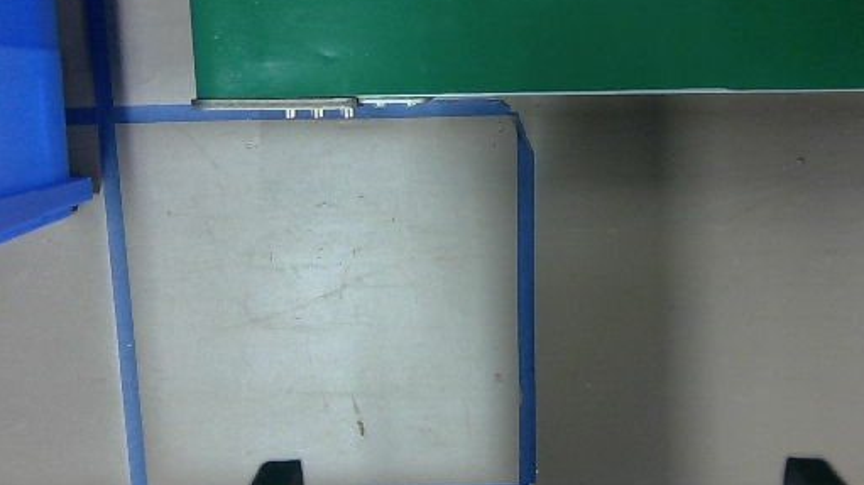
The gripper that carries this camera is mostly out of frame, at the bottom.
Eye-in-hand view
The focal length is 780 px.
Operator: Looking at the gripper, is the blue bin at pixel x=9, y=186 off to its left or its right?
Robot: left
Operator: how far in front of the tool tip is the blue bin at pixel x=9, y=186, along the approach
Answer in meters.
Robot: 0.23 m
